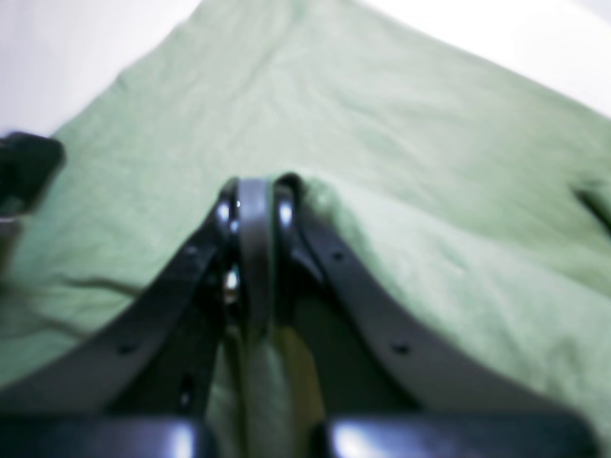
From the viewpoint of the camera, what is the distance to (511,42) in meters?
0.300

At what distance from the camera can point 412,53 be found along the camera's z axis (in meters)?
0.295

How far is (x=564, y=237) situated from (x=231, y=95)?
25.5 centimetres

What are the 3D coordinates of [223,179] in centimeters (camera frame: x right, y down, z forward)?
(-6.1, -3.6, 25.2)

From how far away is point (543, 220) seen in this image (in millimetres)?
248

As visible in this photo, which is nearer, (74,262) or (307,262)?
(307,262)

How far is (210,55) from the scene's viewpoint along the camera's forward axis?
29.1 centimetres

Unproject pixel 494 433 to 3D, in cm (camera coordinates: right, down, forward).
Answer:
(2.0, 2.1, 3.9)

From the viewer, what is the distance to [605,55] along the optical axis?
29.6 cm

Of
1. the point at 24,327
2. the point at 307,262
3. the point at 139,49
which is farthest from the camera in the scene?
the point at 139,49

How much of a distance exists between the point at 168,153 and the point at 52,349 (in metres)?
0.157

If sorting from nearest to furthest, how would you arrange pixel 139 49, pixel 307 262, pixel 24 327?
pixel 307 262 < pixel 24 327 < pixel 139 49

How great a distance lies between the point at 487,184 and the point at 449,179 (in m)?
0.025

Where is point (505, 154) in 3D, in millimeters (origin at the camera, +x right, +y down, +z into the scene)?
(141, -53, 265)

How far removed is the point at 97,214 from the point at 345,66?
8.93 inches

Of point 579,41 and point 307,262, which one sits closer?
point 307,262

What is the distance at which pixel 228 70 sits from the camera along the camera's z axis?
0.934 feet

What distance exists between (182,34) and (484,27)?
0.844 feet

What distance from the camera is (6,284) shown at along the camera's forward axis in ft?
0.721

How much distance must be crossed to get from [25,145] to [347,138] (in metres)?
0.230

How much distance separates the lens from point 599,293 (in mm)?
227

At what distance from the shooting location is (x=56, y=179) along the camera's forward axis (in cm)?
24.9
